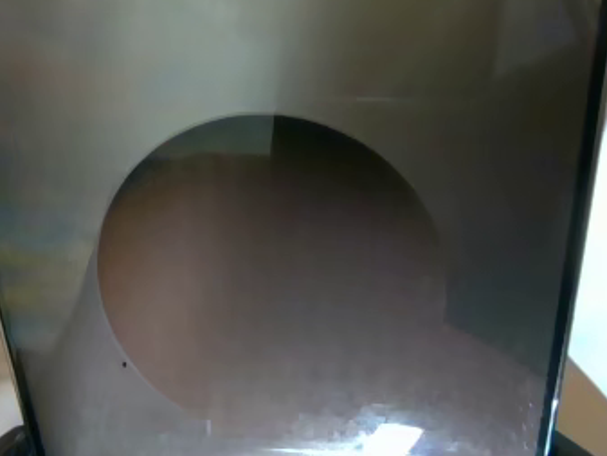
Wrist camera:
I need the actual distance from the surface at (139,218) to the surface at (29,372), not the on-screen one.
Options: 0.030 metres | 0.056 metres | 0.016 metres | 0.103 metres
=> 0.030 metres
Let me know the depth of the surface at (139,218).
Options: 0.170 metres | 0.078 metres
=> 0.078 metres
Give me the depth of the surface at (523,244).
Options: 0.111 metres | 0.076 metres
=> 0.076 metres
